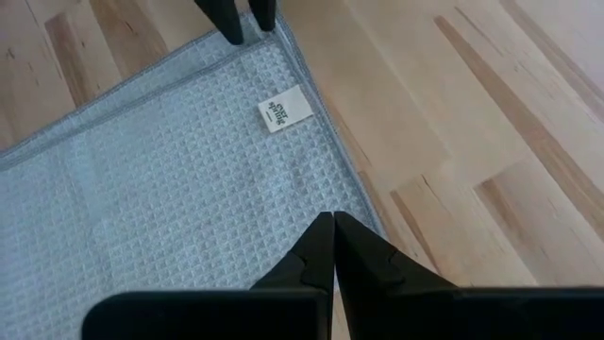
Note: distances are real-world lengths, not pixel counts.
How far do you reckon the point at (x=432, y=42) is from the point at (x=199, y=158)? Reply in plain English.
Straight-line distance, the point at (x=432, y=42) to the point at (x=199, y=158): 0.185 m.

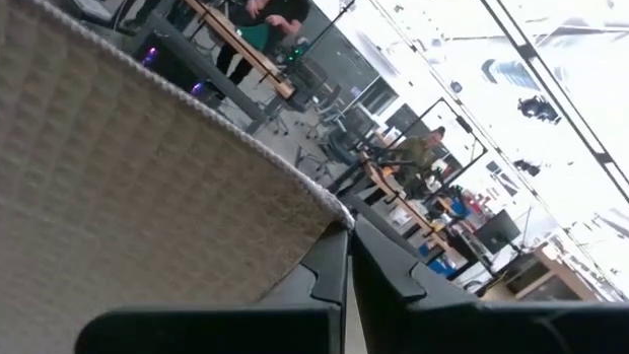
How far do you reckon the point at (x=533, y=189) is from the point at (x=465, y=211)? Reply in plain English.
Straight-line distance, the point at (x=533, y=189) to the point at (x=465, y=211): 0.777 m.

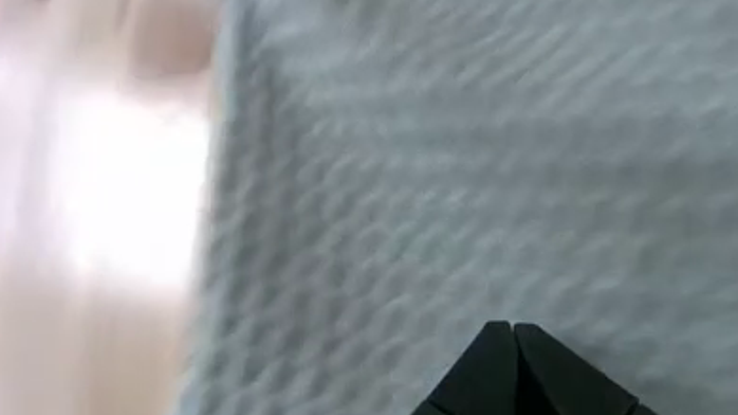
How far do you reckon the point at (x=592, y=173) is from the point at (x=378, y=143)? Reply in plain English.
Straight-line distance, the point at (x=592, y=173) to the point at (x=378, y=143): 0.053 m.

